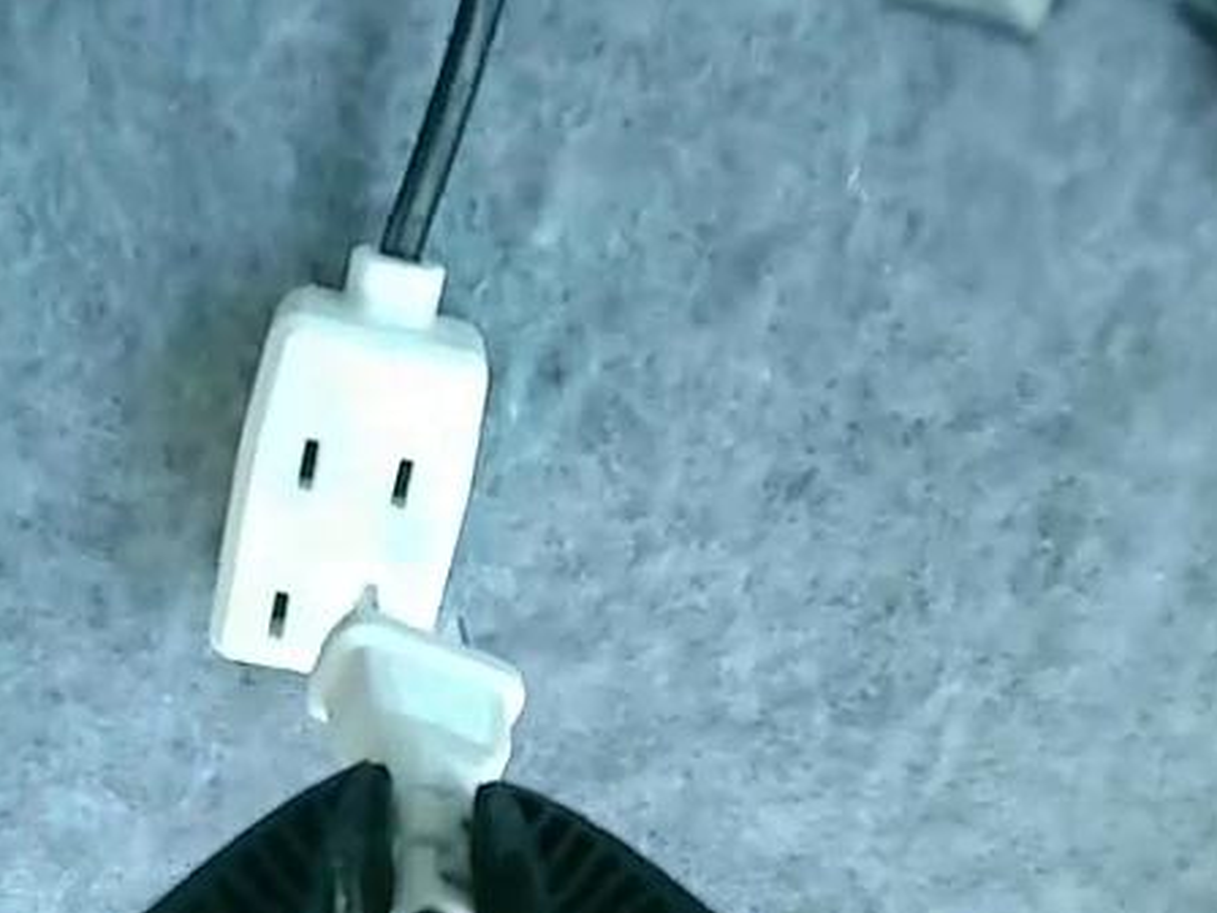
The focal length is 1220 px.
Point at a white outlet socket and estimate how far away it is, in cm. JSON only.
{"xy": [354, 487], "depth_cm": 15.5}
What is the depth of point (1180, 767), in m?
0.20
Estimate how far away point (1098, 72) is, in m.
0.16
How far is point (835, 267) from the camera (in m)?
0.17
